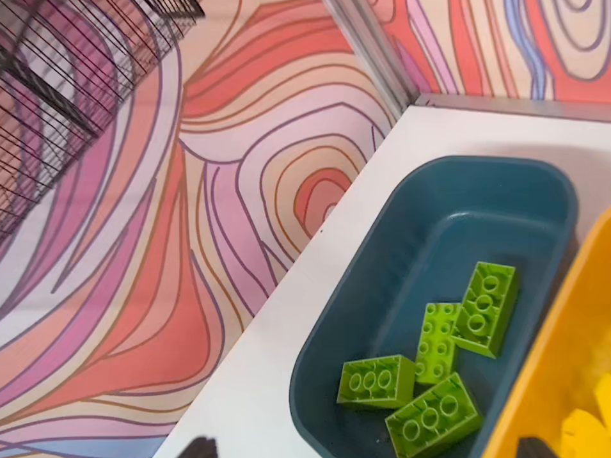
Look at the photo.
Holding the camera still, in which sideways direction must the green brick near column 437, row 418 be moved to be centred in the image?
left
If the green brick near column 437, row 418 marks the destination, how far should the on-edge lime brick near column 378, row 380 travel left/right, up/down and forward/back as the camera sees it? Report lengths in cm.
4.0 right, then 1.1 down, then 3.6 back
